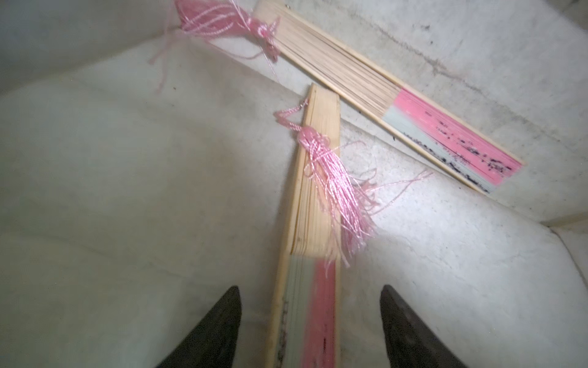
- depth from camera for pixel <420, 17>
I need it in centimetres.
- 19 cm
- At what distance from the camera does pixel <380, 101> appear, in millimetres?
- 212 mm
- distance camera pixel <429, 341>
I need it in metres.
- 0.06 m
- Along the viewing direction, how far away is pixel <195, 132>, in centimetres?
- 14 cm
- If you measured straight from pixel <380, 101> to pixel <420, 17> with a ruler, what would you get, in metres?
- 0.08 m
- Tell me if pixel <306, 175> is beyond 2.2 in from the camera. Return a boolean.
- true
